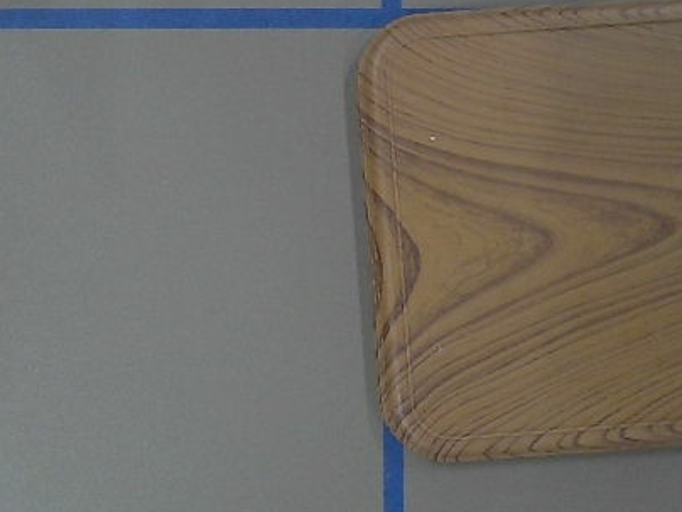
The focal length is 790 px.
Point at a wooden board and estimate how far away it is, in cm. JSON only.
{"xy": [593, 176], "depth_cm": 37.6}
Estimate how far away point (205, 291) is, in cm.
38.6
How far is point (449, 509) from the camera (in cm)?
38.1
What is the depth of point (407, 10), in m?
0.392
